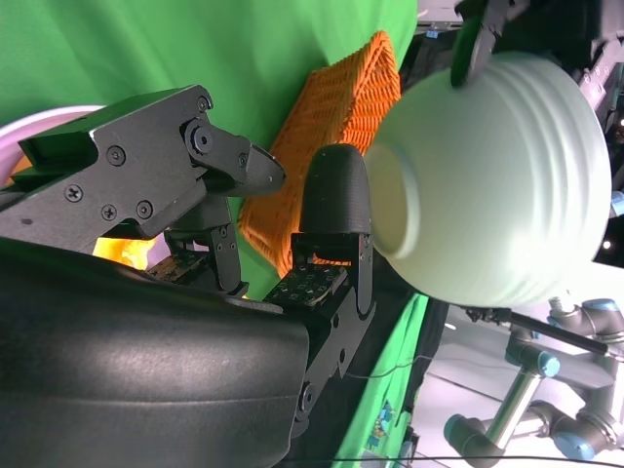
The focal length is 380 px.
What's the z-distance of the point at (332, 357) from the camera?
Roughly 5.0 inches.
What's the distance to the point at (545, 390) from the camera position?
Depth: 58.7 inches.
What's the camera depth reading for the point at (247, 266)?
The point at (247, 266) sits about 16.1 inches away.
